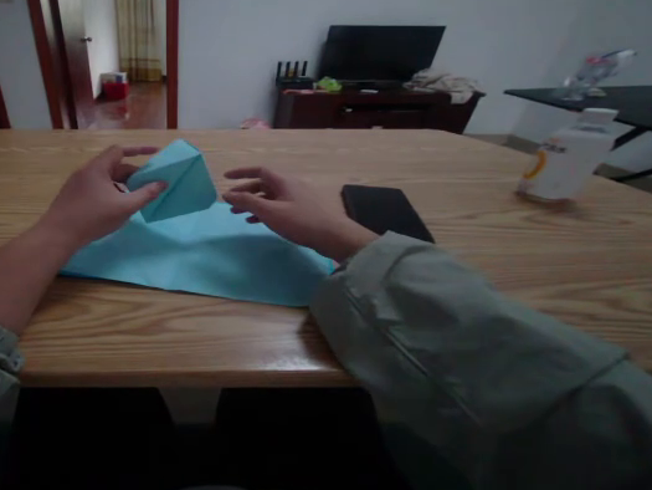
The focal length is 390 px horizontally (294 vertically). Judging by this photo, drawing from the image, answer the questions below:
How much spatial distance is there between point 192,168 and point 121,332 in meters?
0.200

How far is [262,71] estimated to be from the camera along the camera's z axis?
2312mm

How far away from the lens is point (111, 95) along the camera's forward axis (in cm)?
312.1

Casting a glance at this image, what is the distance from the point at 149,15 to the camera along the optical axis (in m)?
4.011

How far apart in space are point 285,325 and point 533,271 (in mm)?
263

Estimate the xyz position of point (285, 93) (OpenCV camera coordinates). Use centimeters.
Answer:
(-21.4, -120.2, 229.7)

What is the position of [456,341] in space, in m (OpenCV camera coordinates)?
(0.070, 0.074, 0.298)

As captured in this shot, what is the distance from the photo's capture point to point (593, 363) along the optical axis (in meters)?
0.287

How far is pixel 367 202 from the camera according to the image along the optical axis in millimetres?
538

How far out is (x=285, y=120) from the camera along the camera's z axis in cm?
237.8

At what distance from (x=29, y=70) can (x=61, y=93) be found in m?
0.259

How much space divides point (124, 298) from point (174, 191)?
141 mm

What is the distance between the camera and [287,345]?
31.2 centimetres

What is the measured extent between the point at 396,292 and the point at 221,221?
22.1 cm

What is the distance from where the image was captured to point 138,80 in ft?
14.484

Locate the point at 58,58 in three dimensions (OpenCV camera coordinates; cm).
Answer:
(-154.3, -149.9, 181.2)

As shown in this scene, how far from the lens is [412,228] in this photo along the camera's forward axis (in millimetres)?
487
